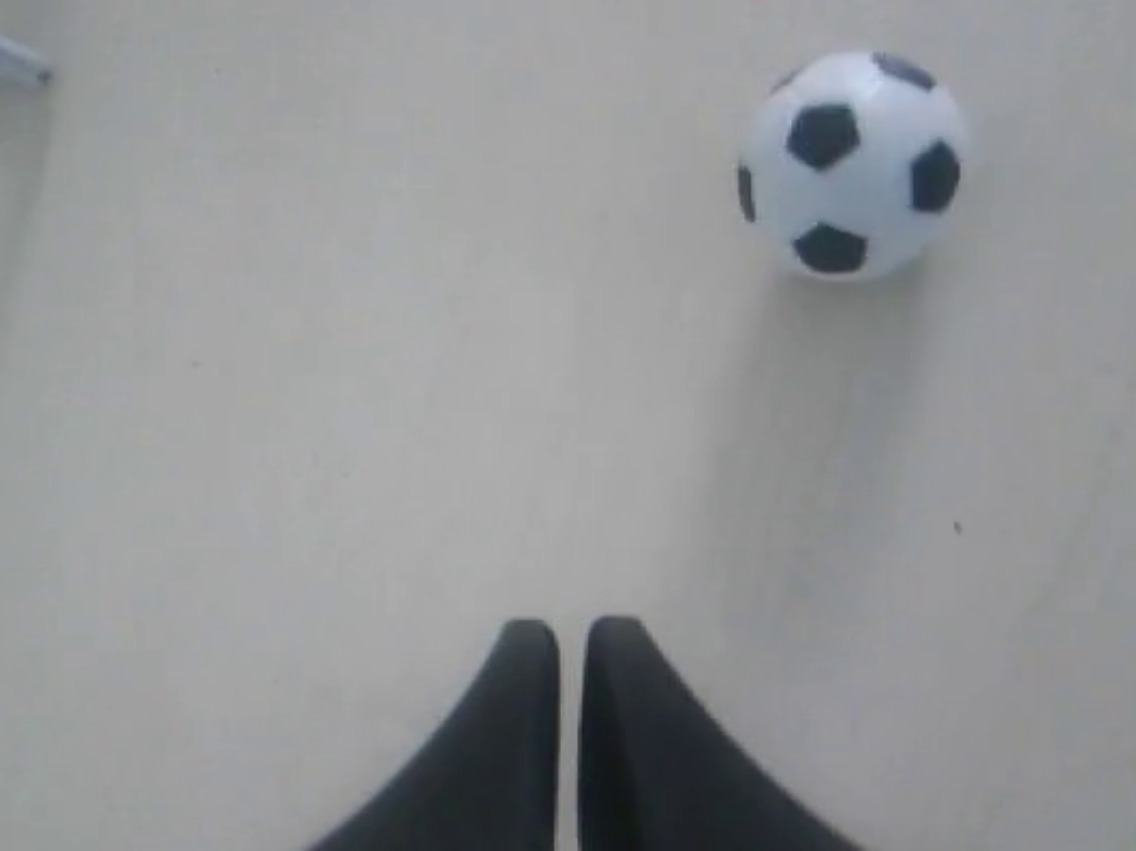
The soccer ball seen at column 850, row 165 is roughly 3.1 centimetres across.
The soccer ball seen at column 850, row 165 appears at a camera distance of 14.9 centimetres.
